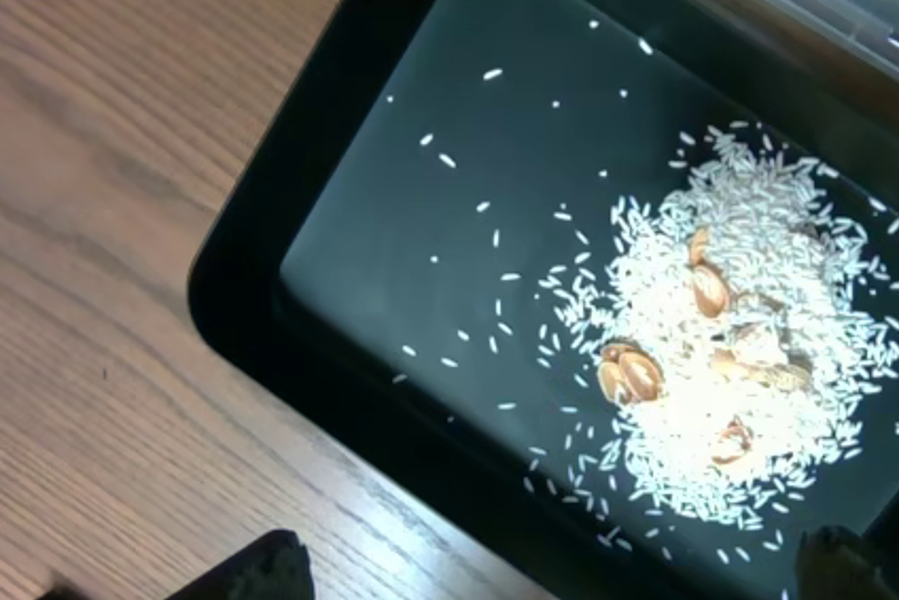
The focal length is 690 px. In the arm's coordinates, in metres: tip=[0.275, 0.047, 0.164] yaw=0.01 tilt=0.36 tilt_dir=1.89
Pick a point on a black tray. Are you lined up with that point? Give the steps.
Black tray: pixel (314, 297)
Going straight down, the gripper lands at: (597, 361)
Gap right in the picture ≈ -0.116 m
Gap up in the picture ≈ 0.021 m
Picture right, in the arm's axes = (cos(yaw), sin(yaw)) = (cos(0.01), sin(0.01)) = (1.000, 0.010)
Picture up, in the arm's axes = (-sin(yaw), cos(yaw)) = (-0.010, 1.000)
Move = gap right × picture right + gap up × picture up = -0.116 × (1.000, 0.010) + 0.021 × (-0.010, 1.000) = (-0.116, 0.020) m
Goal = tip + move = (0.275, 0.047) + (-0.116, 0.020) = (0.159, 0.067) m
Distance to move = √((-0.116)² + 0.020²) = 0.118 m
Lined up (within 0.02 m)? 0.118 ≥ 0.02, so no
